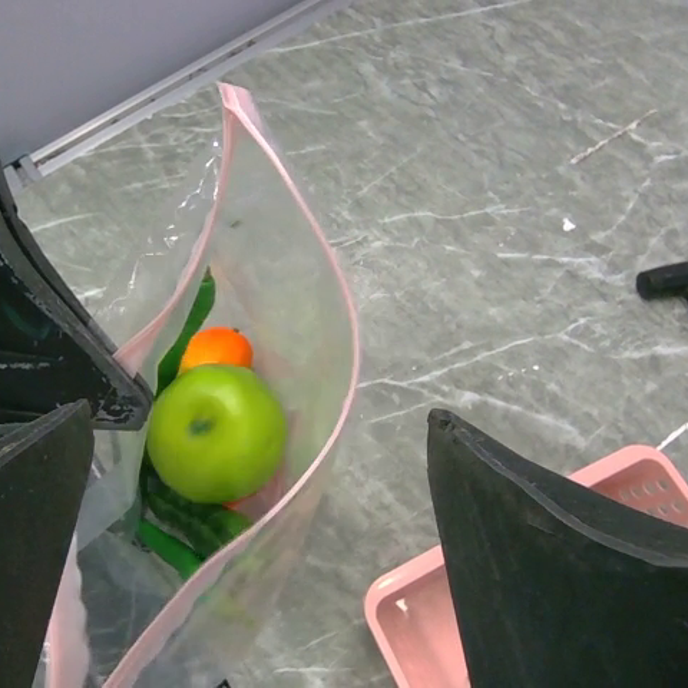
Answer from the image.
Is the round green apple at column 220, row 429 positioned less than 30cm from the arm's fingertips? Yes.
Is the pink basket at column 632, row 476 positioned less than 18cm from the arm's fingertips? No.
